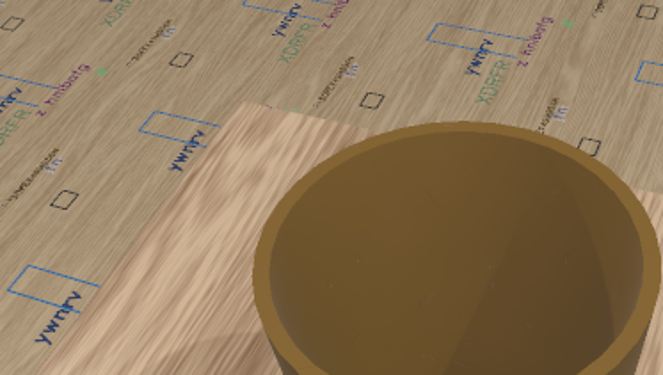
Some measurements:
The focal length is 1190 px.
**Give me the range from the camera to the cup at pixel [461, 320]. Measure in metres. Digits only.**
0.261

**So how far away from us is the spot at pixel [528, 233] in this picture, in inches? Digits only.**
9.4

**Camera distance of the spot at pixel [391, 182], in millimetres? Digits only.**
236

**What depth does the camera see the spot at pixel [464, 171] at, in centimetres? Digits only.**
23.6

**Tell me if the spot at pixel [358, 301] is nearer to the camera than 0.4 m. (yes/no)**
Yes.

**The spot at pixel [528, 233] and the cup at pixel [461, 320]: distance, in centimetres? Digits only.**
3.2

